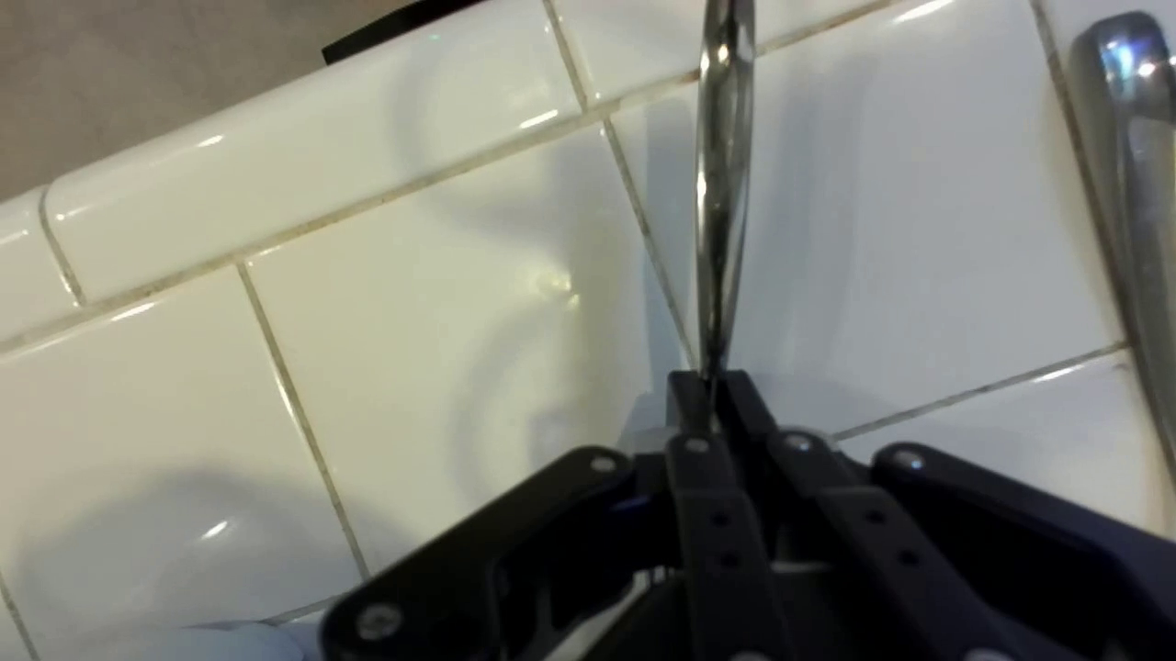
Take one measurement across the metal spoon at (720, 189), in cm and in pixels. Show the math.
Actual size ≈ 1.2 cm
Endpoints: (695, 188), (748, 191)
Size in the image = sqrt((748 - 695)^2 + (191 - 188)^2) = 53 px
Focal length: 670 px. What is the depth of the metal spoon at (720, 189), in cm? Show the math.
Depth = focal length * actual size / size in the image = 670 * 1.2 / 53 = 15.2 cm
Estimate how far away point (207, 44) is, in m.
1.168
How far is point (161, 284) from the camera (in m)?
0.197
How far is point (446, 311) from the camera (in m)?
0.192
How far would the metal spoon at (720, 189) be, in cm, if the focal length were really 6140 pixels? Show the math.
Depth = focal length * actual size / size in the image = 6140 * 1.2 / 53 = 139.0 cm
